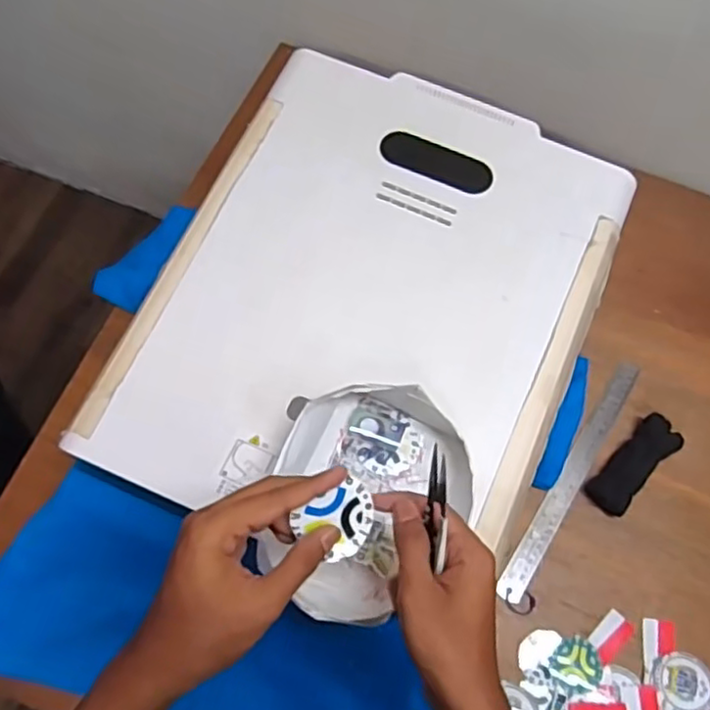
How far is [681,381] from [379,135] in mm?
459

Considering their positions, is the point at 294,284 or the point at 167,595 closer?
the point at 167,595

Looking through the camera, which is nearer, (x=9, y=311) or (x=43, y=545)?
(x=43, y=545)

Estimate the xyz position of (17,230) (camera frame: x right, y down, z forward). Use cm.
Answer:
(-91.8, -33.7, 180.9)

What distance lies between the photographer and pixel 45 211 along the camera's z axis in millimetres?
1822

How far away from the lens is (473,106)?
0.74 metres

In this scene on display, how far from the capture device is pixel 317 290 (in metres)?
0.65

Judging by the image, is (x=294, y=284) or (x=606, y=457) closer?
(x=294, y=284)

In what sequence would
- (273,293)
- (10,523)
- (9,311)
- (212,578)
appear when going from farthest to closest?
(9,311) > (10,523) > (273,293) > (212,578)

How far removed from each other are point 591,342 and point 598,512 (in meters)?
0.21

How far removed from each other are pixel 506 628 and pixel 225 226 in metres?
0.52

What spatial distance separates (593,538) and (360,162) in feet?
1.60

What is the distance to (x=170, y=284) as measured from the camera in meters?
0.65

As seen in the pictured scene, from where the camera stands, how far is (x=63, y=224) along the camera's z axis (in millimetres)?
1804

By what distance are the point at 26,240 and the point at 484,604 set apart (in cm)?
176.1

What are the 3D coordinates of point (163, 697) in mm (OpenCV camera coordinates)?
(-107, 192, 359)

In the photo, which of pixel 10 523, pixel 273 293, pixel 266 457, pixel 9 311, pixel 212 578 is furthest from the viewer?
pixel 9 311

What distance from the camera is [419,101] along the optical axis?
733 millimetres

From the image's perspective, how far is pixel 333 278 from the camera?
25.68 inches

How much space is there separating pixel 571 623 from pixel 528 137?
0.53 m

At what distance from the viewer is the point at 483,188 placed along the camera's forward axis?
2.270 ft

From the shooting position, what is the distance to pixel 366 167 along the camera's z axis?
69.8 cm

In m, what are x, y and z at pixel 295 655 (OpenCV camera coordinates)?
(-0.063, 0.315, 0.674)
